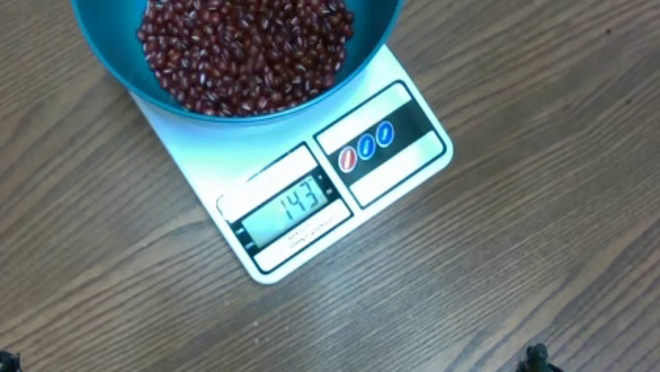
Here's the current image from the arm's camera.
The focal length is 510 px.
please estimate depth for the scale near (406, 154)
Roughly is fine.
33cm
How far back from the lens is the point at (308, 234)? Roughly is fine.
31cm
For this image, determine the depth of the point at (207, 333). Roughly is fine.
31cm
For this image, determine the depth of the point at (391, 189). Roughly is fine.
32cm
